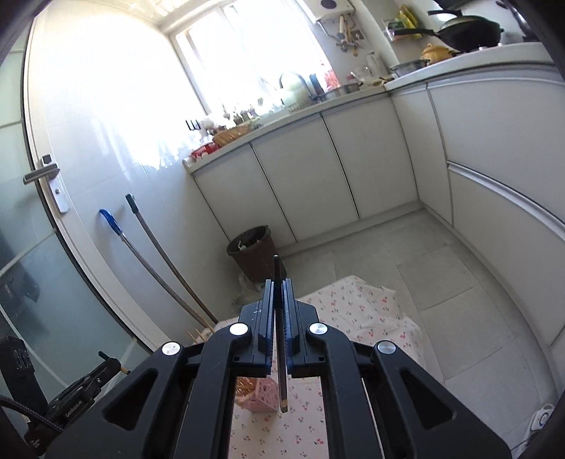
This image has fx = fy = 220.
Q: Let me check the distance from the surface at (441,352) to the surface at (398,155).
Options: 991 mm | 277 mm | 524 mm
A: 991 mm
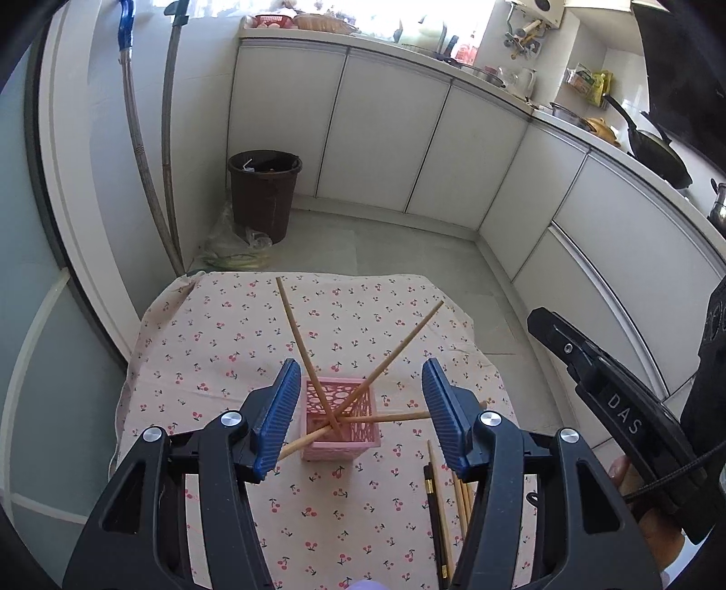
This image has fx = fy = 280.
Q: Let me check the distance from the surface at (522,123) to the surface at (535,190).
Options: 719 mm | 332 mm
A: 332 mm
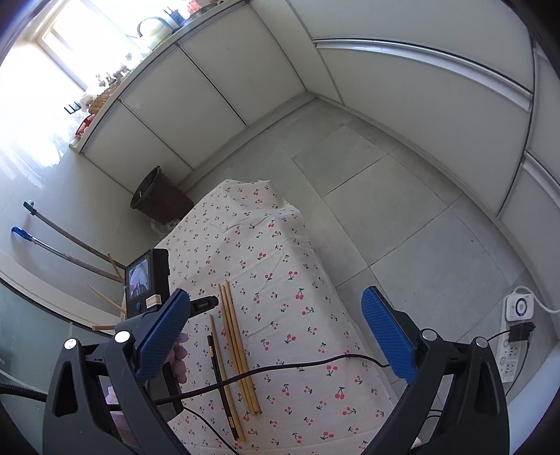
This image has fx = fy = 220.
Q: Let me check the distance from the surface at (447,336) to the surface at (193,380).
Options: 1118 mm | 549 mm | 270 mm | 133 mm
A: 549 mm
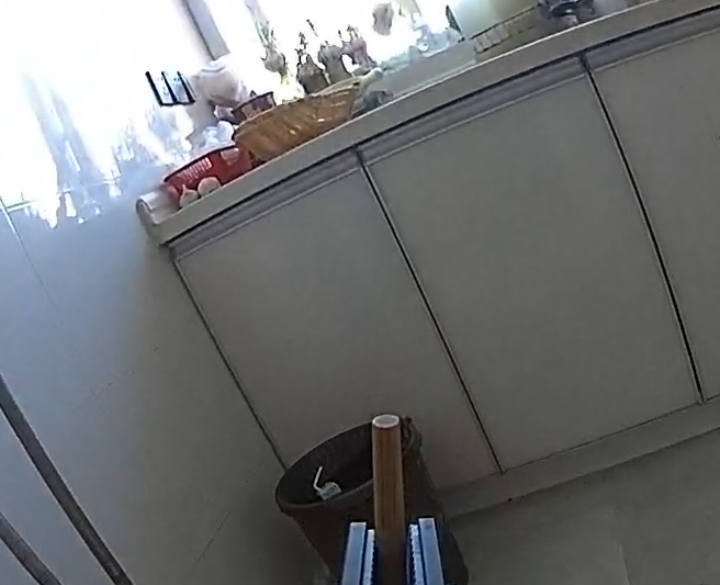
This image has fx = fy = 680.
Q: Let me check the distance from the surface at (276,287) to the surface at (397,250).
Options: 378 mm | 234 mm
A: 234 mm
